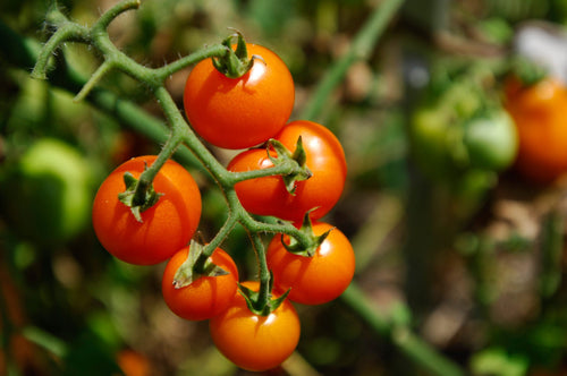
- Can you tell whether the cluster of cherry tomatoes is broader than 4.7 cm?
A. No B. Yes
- B.
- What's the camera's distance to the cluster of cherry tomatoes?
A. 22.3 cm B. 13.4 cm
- A.
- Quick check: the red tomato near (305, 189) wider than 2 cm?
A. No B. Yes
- B.
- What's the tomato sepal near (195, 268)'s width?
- 1.1 cm
